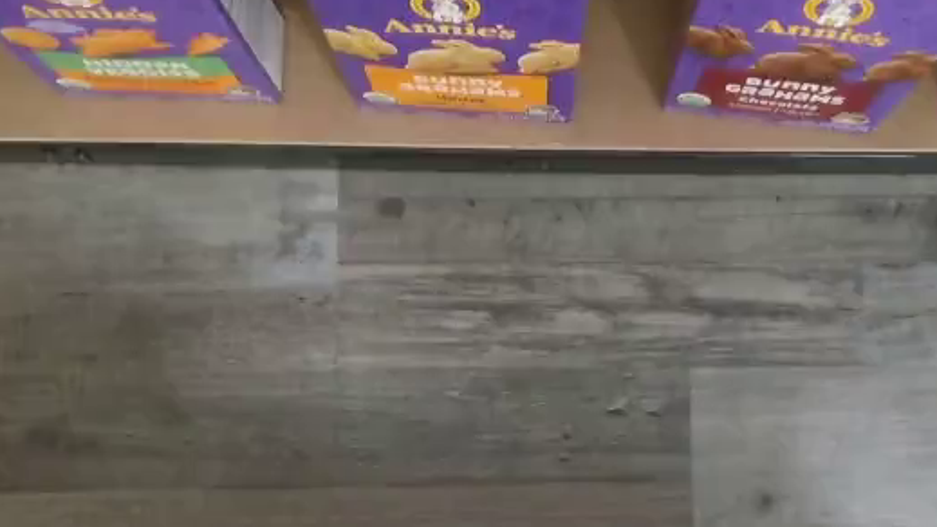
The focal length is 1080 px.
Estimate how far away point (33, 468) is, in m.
0.741
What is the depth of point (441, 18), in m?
0.552
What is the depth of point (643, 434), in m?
0.762
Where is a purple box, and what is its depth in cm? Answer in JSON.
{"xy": [454, 27], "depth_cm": 56.2}
